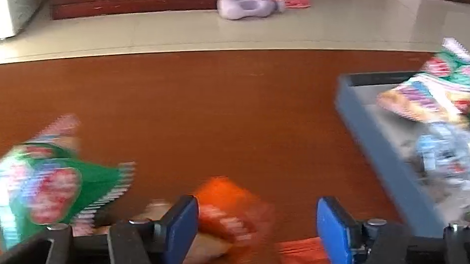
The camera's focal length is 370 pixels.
Q: Could you tell me how long the orange packet seen at (x=233, y=214) is in the real world (centimeters)?
A: 6.4 centimeters.
Q: distance from camera to the orange packet seen at (x=233, y=214) (centimeters)?
A: 25.7 centimeters.
